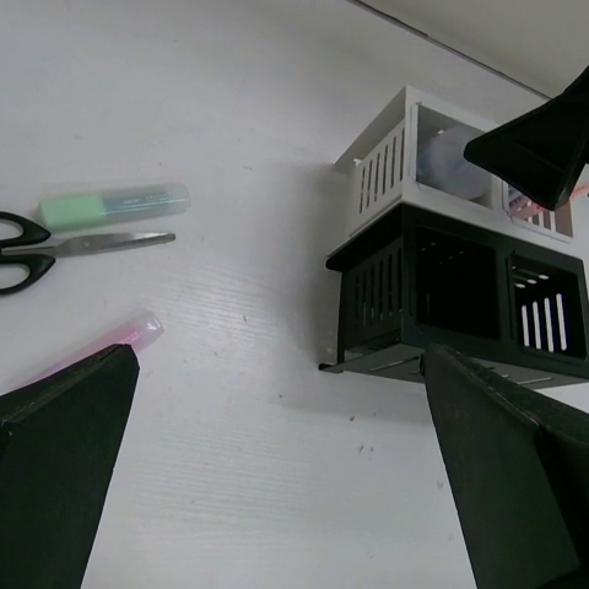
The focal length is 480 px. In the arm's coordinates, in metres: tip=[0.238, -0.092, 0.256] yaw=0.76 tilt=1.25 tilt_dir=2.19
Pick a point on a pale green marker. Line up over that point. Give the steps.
Pale green marker: at (86, 209)
Spot straight below the gripper: (166, 420)
Gap right in the picture ≈ -0.077 m
Gap up in the picture ≈ 0.156 m
Picture right, in the arm's axes = (cos(yaw), sin(yaw)) = (cos(0.76), sin(0.76)) = (0.725, 0.689)
Picture up, in the arm's axes = (-sin(yaw), cos(yaw)) = (-0.689, 0.725)
Move = gap right × picture right + gap up × picture up = -0.077 × (0.725, 0.689) + 0.156 × (-0.689, 0.725) = (-0.163, 0.060) m
New position = tip + move = (0.238, -0.092) + (-0.163, 0.060) = (0.075, -0.032) m
Distance to move = √((-0.163)² + 0.060²) = 0.174 m
Lined up before moving (within 0.02 m)? 0.174 ≥ 0.02, so no
